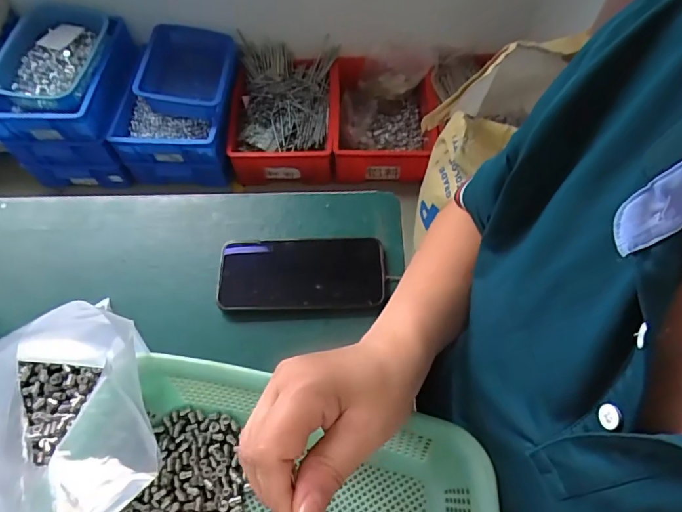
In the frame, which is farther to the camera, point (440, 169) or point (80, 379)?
point (440, 169)

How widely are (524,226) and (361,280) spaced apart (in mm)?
183

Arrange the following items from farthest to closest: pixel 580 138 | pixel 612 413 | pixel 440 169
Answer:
1. pixel 440 169
2. pixel 580 138
3. pixel 612 413

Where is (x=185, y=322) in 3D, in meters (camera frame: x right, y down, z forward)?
(-0.154, 0.066, 0.457)

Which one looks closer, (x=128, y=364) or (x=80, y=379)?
(x=128, y=364)

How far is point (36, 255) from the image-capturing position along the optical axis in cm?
49.2

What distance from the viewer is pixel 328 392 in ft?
0.813

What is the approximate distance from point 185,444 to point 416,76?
136.3cm

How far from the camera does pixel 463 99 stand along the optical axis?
2.573ft

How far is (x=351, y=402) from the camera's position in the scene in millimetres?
249

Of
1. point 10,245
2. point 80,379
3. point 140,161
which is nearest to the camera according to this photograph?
point 80,379

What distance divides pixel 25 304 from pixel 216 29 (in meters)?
1.326

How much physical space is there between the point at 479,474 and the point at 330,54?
4.456ft

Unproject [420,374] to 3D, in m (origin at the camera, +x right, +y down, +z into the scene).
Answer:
(0.049, 0.074, 0.288)

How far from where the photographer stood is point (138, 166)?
147.4 centimetres

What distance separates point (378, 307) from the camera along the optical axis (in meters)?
0.437

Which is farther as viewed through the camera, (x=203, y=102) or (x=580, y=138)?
(x=203, y=102)

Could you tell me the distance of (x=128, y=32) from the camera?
1669mm

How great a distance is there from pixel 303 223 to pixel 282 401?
273 mm

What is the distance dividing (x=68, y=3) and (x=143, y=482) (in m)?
1.708

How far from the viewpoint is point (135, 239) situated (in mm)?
500

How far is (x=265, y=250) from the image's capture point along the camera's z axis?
468 millimetres

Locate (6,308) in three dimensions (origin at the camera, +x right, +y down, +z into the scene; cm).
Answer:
(-33.4, 5.2, 46.3)
